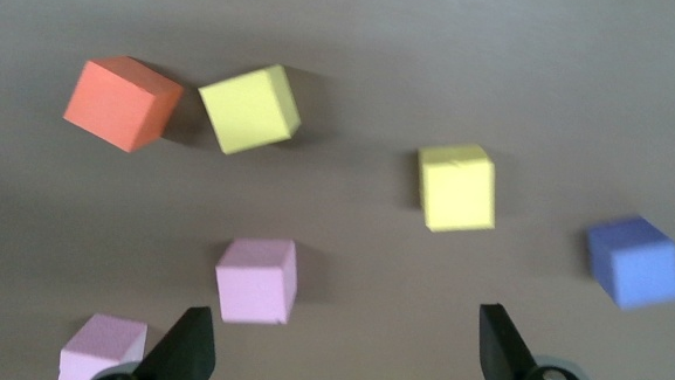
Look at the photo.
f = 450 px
> If the small matte yellow foam cube located at [250, 108] were pushed straight away from the orange block located at [123, 102], which way would it move from the camera's view, right or left? Answer in JSON.
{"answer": "right"}
> Scanning this photo from top to bottom, which of the small matte yellow foam cube located at [250, 108] or the pink cube located at [255, 271] do you reach last? Answer in JSON.
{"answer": "the pink cube"}
> From the camera's viewpoint, would 'go right of the orange block located at [123, 102]' be a good hint for finding the pink cube located at [255, 271]? Answer in JSON.
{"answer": "yes"}
